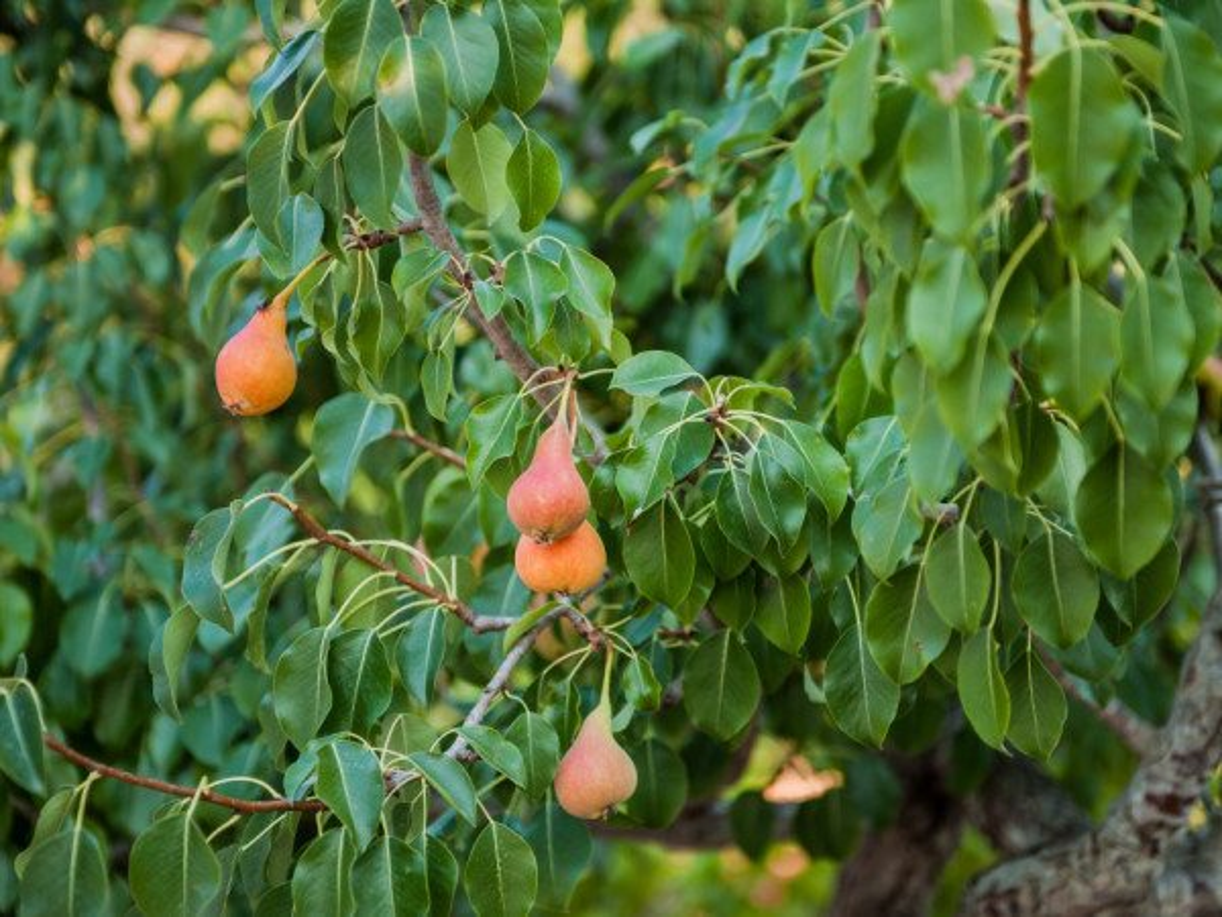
Query: Is the ripe pear at pixel (550, 490) more than 0.61 meters from where the picture was taken? Format: JSON
Result: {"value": true}
Query: Is the green leaf at pixel (1078, 123) more than 2.2 meters from where the picture was taken? Format: JSON
Result: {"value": false}
Query: Is the fruit cluster more than 3 meters from where the picture was taken? Format: JSON
Result: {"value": false}
Query: Is the brown branch at pixel (477, 316) more than 3.3 meters from where the picture was taken? Format: JSON
Result: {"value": false}
Query: Is the surface at (288, 54) more than 0.5 meters from where the picture was taken? Format: JSON
Result: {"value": true}
Query: Is the surface at (889, 459) more than 3 meters from where the picture was taken? Format: JSON
Result: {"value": false}
Query: Tell me how far it is between the brown branch at pixel (477, 316) and the green leaf at pixel (1078, 123). I need it in m. A rough figure will do. Format: JSON
Result: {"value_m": 0.5}
